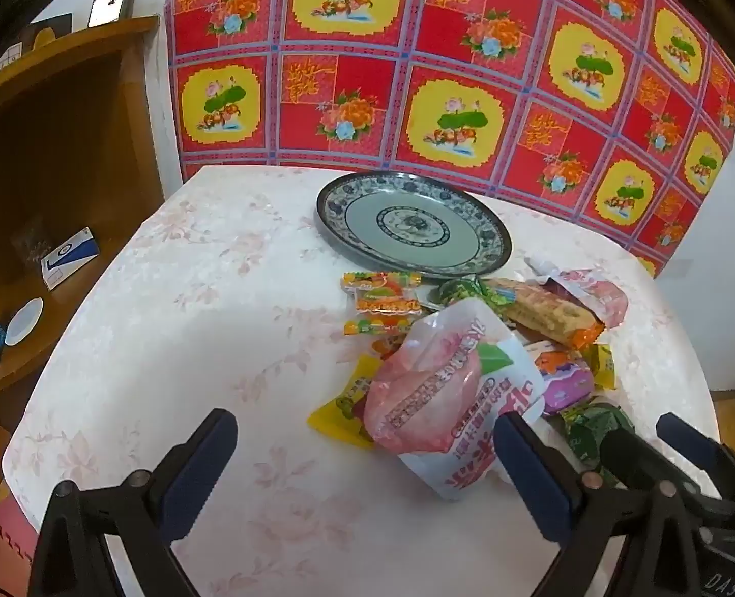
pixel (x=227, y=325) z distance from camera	0.178 m
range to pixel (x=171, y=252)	0.218 m
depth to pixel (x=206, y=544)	0.092 m
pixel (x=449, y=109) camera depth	0.311 m
